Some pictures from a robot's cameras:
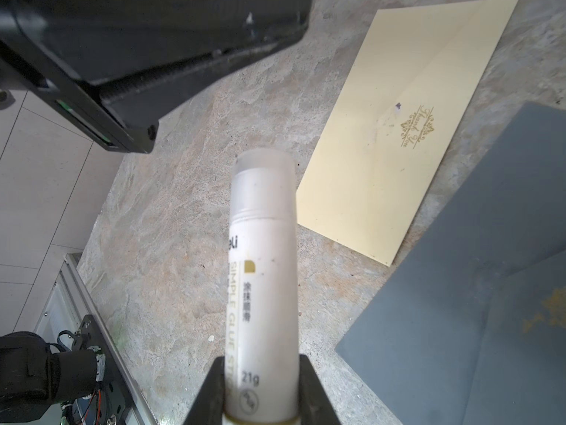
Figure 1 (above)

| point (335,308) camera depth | 223 millimeters |
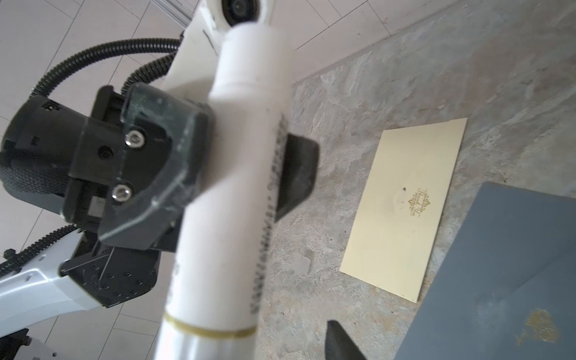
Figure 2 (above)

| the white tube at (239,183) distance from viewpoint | 59 millimeters |
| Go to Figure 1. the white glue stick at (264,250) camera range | 75 millimeters |
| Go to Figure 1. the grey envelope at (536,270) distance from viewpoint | 172 millimeters |
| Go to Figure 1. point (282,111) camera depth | 317 millimeters |
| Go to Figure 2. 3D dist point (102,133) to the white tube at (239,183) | 88 millimeters |
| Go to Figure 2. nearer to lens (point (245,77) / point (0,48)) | point (245,77) |
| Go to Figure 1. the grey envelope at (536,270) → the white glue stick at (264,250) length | 189 millimeters |
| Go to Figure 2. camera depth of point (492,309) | 248 millimeters |
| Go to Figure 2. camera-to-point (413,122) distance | 404 millimeters |
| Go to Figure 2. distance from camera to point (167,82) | 136 millimeters |
